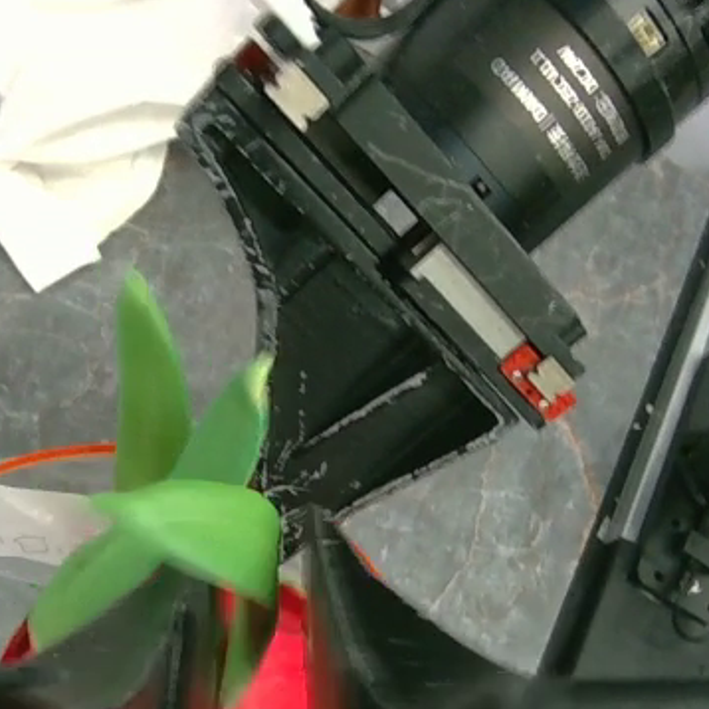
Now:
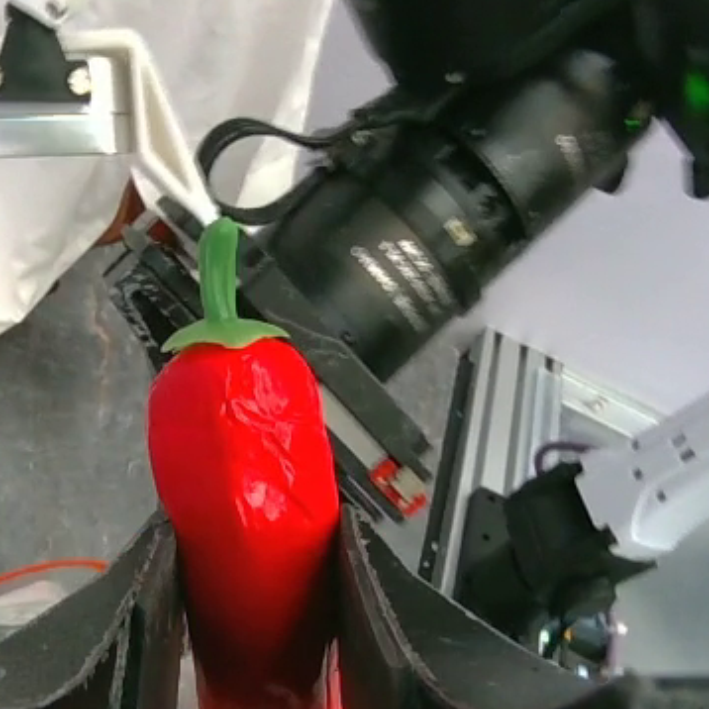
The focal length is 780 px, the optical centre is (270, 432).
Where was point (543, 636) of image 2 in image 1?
out of view
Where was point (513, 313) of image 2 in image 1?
out of view
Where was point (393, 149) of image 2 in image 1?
moved
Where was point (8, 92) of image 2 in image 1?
moved
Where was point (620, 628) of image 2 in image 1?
out of view
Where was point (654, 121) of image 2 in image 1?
out of view
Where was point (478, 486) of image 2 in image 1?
out of view
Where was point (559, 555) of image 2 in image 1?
out of view
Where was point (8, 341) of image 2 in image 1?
hidden
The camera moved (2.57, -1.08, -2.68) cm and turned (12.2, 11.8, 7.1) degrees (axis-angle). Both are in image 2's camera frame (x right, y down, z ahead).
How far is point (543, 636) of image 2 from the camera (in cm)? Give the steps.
In image 1: out of view, so can't triangulate
Depth by eye ≈ 55.5 cm
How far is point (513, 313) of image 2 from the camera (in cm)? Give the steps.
In image 1: out of view, so can't triangulate
Depth by eye ≈ 77.1 cm
